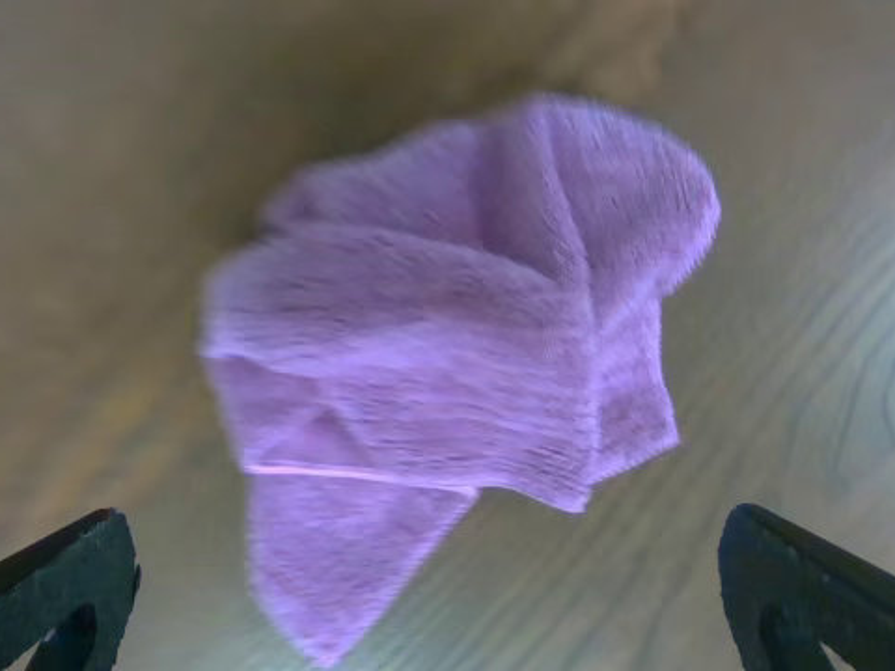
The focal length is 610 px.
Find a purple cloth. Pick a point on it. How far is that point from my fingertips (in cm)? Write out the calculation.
Where the fingertips would meet: pixel (416, 555), depth ≈ 9.5 cm
Purple cloth: pixel (429, 345), depth ≈ 19.0 cm
Forward = object depth - fingertip depth = 19.0 - 9.5 = 9.5 cm
Right of the fingertips ≈ 0.4 cm
Down from the fingertips ≈ -3.1 cm
Distance = sqrt(forward^2 + right^2 + down^2) = sqrt(9.5^2 + 0.4^2 + (-3.1)^2) = 10.0 cm
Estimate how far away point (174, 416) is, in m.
0.23
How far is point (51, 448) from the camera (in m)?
0.23
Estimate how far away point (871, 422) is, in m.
0.24
